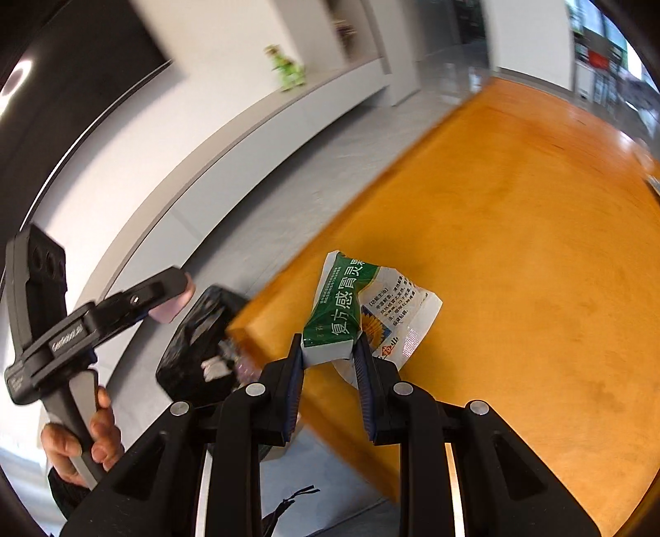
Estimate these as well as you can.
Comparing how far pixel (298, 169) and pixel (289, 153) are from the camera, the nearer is pixel (289, 153).
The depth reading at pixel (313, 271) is 22.7 cm.
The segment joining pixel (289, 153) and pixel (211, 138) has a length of 33.9 cm.
